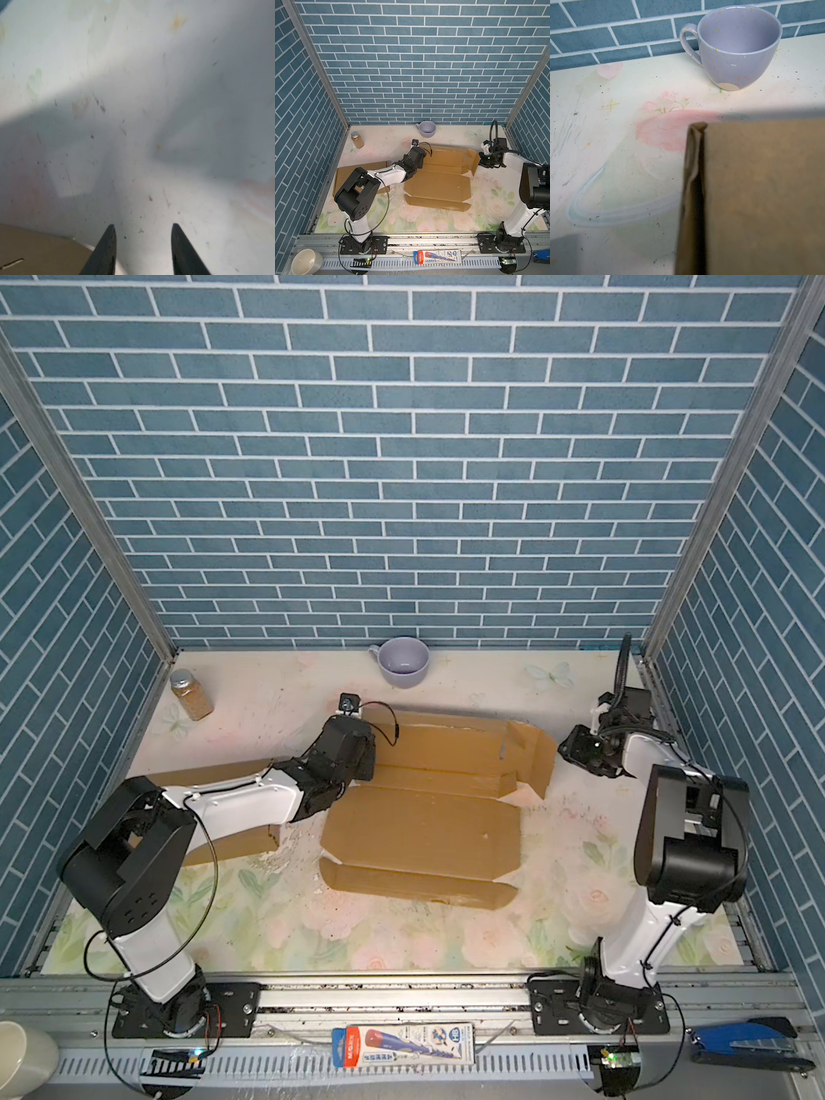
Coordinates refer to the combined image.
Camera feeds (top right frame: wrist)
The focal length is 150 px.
**Question:** Please say if the lavender speckled ceramic mug near (x=737, y=47) is on the left or right of the tool.
**Answer:** The lavender speckled ceramic mug near (x=737, y=47)? right.

**Question:** Along the approach direction, how far must the gripper still advance to reach the lavender speckled ceramic mug near (x=737, y=47)? Roughly is fine.
**Answer:** Something like 266 millimeters.

**Question:** Along the gripper frame's vertical axis, how far is the lavender speckled ceramic mug near (x=737, y=47) from where the gripper points? Roughly is fine.
**Answer:** About 118 millimeters up.

